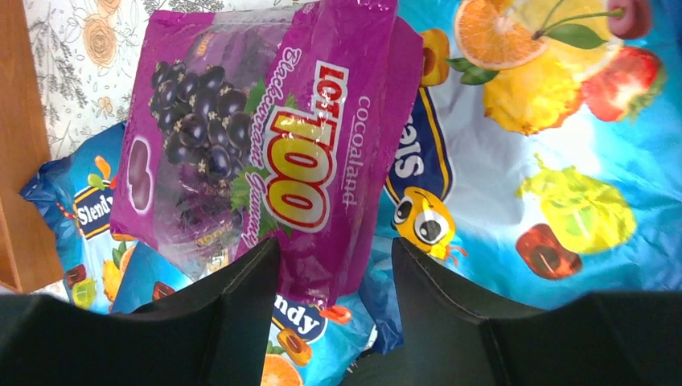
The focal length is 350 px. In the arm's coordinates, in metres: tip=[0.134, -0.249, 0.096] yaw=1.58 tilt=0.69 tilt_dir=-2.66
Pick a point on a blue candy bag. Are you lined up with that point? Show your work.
Blue candy bag: at (533, 189)
Spot straight below the gripper: (337, 240)
Gap right in the image ≈ 0.078 m
Gap up in the image ≈ 0.021 m
Image right, in the arm's axes = (cos(yaw), sin(yaw)) = (cos(1.58), sin(1.58)) = (-0.009, 1.000)
Image up, in the arm's axes = (-sin(yaw), cos(yaw)) = (-1.000, -0.009)
Move = gap right · image right + gap up · image up = 0.078 · (-0.009, 1.000) + 0.021 · (-1.000, -0.009) = (-0.022, 0.078) m
Goal = tip + move = (0.134, -0.249) + (-0.022, 0.078) = (0.112, -0.171) m
Distance to move = √((-0.022)² + 0.078²) = 0.081 m
Lined up (within 0.02 m)? 0.081 ≥ 0.02, so no
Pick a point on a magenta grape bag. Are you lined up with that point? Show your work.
Magenta grape bag: at (276, 88)
Spot straight below the gripper: (337, 240)
Gap right in the image ≈ -0.027 m
Gap up in the image ≈ 0.063 m
Image right, in the arm's axes = (cos(yaw), sin(yaw)) = (cos(1.58), sin(1.58)) = (-0.009, 1.000)
Image up, in the arm's axes = (-sin(yaw), cos(yaw)) = (-1.000, -0.009)
Move = gap right · image right + gap up · image up = -0.027 · (-0.009, 1.000) + 0.063 · (-1.000, -0.009) = (-0.063, -0.028) m
Goal = tip + move = (0.134, -0.249) + (-0.063, -0.028) = (0.071, -0.277) m
Distance to move = √((-0.063)² + (-0.028)²) = 0.069 m
Lined up (within 0.02 m)? 0.069 ≥ 0.02, so no
